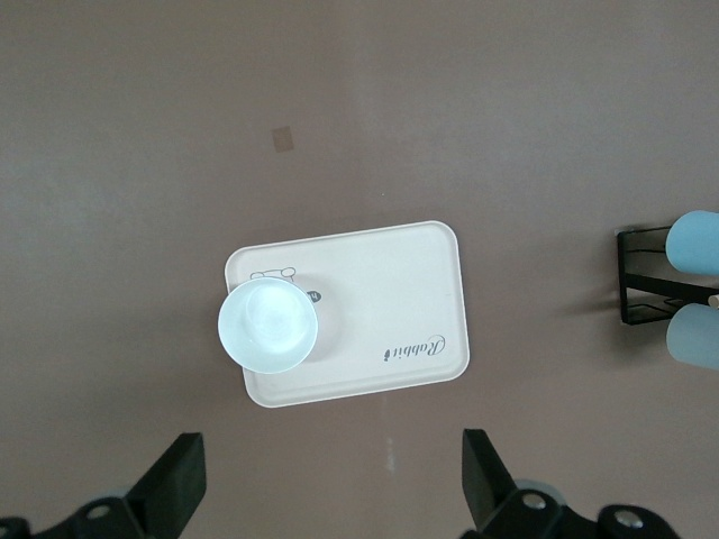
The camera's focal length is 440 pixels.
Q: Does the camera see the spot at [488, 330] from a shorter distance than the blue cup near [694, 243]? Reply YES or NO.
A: NO.
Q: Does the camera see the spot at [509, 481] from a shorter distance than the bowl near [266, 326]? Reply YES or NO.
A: YES.
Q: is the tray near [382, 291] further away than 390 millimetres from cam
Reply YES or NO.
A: YES.
